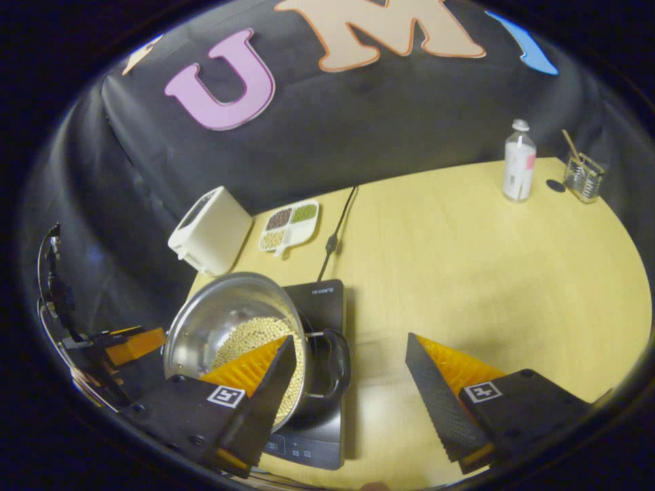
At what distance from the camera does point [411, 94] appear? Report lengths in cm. 28.7 centimetres
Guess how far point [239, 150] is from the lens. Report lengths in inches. 16.9 inches
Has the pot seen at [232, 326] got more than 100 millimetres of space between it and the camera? yep
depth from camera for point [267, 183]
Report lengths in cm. 50.7 centimetres
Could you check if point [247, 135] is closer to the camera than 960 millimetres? yep
